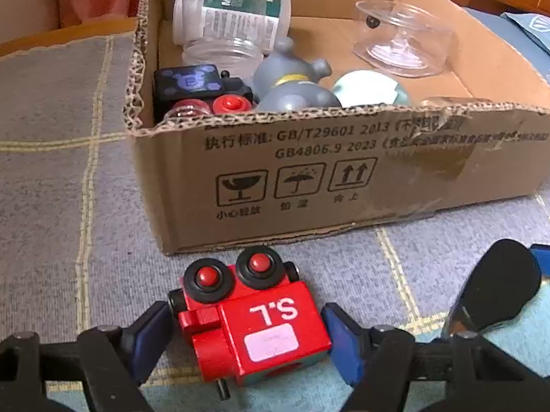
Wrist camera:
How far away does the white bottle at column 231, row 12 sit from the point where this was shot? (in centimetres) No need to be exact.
About 24 centimetres
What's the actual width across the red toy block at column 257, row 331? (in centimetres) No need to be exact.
About 5 centimetres
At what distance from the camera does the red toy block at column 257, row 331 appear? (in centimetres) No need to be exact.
About 13 centimetres
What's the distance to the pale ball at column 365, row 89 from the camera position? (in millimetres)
About 211 millimetres
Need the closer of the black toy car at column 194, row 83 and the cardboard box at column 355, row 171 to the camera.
The cardboard box
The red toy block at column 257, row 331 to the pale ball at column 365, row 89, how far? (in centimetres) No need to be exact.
About 16 centimetres
